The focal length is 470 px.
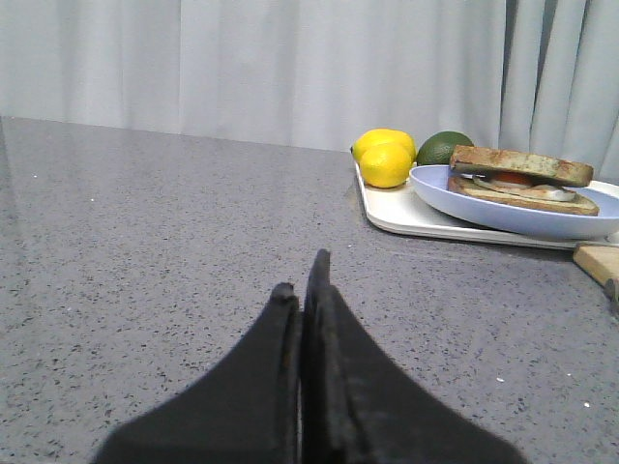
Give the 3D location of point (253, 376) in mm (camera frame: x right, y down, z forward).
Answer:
(-9, 26, 76)

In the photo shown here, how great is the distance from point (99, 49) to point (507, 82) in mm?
634

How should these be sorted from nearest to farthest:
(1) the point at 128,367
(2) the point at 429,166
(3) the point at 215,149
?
(1) the point at 128,367
(2) the point at 429,166
(3) the point at 215,149

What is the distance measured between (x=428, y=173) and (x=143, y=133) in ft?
1.49

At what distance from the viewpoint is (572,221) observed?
1.379 feet

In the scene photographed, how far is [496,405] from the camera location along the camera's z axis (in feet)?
0.83

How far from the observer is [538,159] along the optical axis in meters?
0.48

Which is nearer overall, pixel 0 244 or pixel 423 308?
pixel 423 308

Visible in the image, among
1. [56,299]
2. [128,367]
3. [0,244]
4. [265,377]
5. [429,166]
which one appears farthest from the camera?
[429,166]

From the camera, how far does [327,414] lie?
71 millimetres

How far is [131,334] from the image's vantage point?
269 millimetres

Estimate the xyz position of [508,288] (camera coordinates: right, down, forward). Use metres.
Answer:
(0.156, 0.062, 0.377)

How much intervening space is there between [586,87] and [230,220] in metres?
0.63

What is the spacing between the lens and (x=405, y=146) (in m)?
0.62

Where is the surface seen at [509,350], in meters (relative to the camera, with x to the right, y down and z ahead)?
(0.124, 0.088, 0.299)

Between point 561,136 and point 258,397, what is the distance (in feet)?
2.76

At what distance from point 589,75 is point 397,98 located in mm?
299

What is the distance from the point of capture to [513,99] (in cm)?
75.4

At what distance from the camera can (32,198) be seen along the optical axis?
451 millimetres

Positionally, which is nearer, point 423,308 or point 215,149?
point 423,308

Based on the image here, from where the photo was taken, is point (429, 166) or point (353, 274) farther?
point (429, 166)

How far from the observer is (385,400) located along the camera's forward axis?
70 mm

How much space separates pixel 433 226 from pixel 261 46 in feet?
1.42
